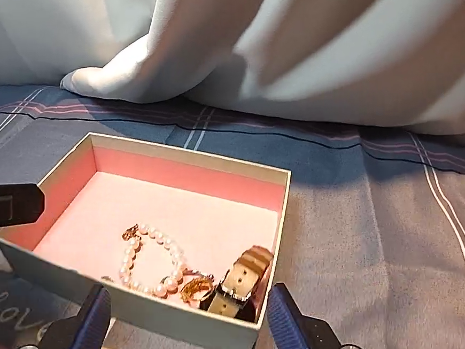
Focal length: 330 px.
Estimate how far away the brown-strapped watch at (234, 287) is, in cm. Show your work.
True span ≈ 3.9 cm
Edge pixels: (227, 316), (244, 252)
Apparent span = √((244 − 227)² + (316 − 252)²) = 66 px
Depth = focal length × true span ÷ apparent span = 330 × 3.9 ÷ 66 = 19.5 cm
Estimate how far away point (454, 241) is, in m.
0.239
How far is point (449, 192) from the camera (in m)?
0.298
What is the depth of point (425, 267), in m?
0.218
